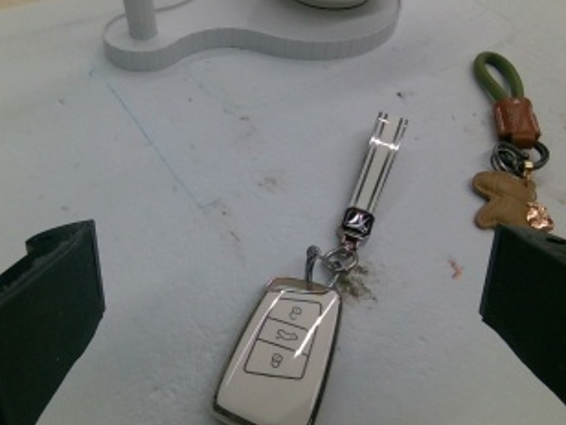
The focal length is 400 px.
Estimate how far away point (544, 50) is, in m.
0.325
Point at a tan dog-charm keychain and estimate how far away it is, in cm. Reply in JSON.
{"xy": [504, 184], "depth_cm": 22.8}
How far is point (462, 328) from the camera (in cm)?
18.4
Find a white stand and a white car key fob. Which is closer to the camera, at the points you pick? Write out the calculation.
White stand: pixel (267, 24), depth ≈ 30.0 cm
White car key fob: pixel (272, 385), depth ≈ 15.2 cm
Comparison: 15.2 < 30.0
Closer to the camera: white car key fob
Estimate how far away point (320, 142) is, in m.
0.250
